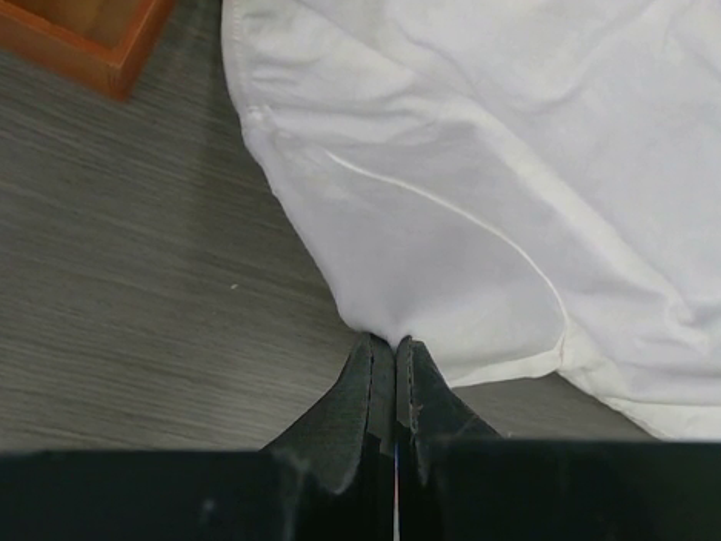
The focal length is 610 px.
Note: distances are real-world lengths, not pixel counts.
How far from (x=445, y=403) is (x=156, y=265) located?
0.902 ft

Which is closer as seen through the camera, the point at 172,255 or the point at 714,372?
the point at 172,255

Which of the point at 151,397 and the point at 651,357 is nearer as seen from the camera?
the point at 151,397

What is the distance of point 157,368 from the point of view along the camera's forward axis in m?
0.334

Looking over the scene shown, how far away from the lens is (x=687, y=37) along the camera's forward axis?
48.4 centimetres

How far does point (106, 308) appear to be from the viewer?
1.084 ft

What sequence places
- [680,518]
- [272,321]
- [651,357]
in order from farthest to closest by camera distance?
[651,357]
[272,321]
[680,518]

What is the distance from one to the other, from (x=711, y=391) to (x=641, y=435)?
0.062m

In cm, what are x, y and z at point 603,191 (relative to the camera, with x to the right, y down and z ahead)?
(18.1, -5.9, 43.7)

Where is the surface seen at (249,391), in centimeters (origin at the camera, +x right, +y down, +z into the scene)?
(-6.2, 6.9, 34.8)

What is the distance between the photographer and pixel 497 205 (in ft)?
1.215

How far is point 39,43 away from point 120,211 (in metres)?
0.089

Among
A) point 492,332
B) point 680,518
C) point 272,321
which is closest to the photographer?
point 680,518

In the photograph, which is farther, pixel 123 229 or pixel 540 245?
pixel 540 245

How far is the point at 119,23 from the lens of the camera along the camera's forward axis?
34.7 centimetres

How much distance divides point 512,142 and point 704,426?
261 mm

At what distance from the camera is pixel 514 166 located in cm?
37.4

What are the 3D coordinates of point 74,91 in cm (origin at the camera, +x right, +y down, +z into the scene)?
(-15.5, -9.7, 33.9)

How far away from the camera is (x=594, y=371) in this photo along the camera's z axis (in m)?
0.390

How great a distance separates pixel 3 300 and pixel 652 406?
0.409 meters

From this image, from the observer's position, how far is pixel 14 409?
31.1 cm

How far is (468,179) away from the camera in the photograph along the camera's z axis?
0.366 meters

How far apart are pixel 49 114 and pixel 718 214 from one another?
0.482 metres
